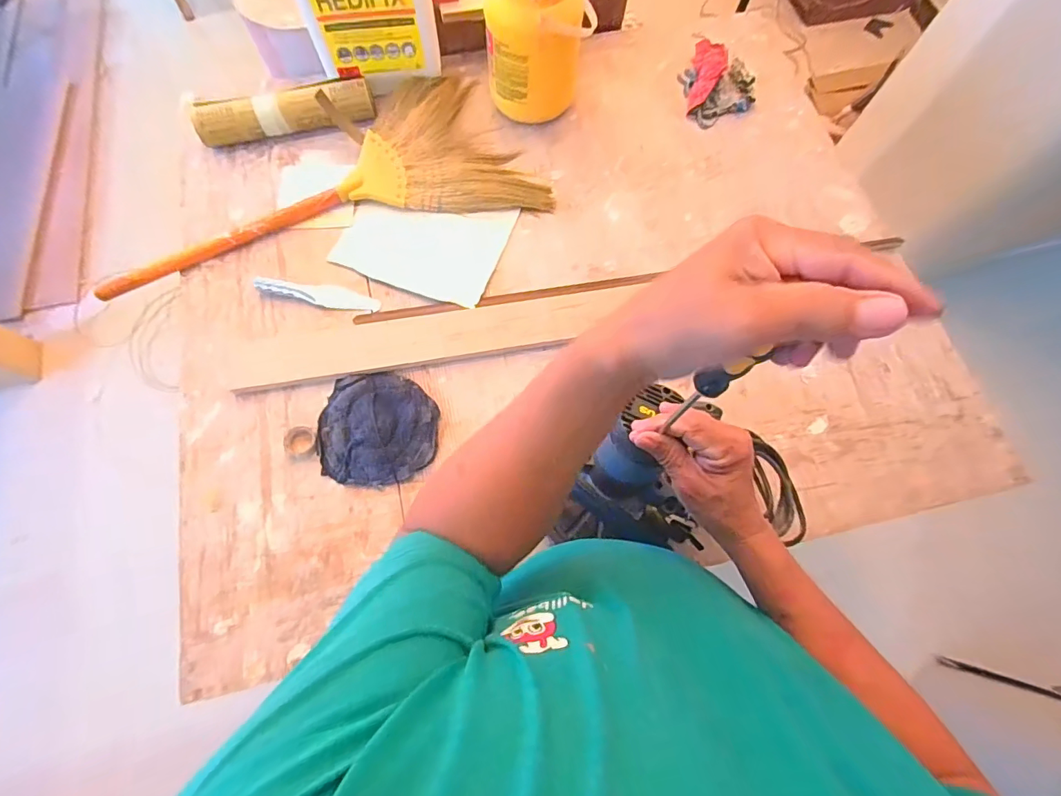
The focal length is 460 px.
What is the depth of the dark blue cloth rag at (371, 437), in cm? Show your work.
Edge pixels: (317, 430), (438, 430)
Actual size ≈ 17.7 cm
Size in pixels = 438 − 317 = 121 px
Depth = focal length × actual size / size in pixels = 460 × 17.7 / 121 = 67.3 cm
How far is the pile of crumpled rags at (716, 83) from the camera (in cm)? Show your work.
Edge pixels: (706, 38), (706, 128)
Actual size ≈ 17.9 cm
Size in pixels = 128 − 38 = 90 px
Depth = focal length × actual size / size in pixels = 460 × 17.9 / 90 = 91.5 cm
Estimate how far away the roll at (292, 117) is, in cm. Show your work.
Edge pixels: (193, 127), (374, 101)
Actual size ≈ 33.2 cm
Size in pixels = √((374 − 193)² + (127 − 101)²) = 183 px
Depth = focal length × actual size / size in pixels = 460 × 33.2 / 183 = 83.5 cm
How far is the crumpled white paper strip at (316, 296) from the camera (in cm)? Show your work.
Edge pixels: (254, 287), (380, 304)
Actual size ≈ 20.7 cm
Size in pixels = √((380 − 254)² + (304 − 287)²) = 127 px
Depth = focal length × actual size / size in pixels = 460 × 20.7 / 127 = 75.0 cm
